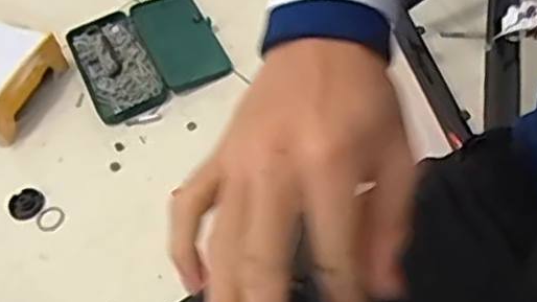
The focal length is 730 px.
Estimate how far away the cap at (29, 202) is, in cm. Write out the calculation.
Opposite edges: (7, 204), (45, 204)
Actual size ≈ 6.1 cm
Size in the image = 45 − 7 = 38 px
Distance = focal length × actual size ÷ size in the image = 730 × 6.1 ÷ 38 = 117.2 cm
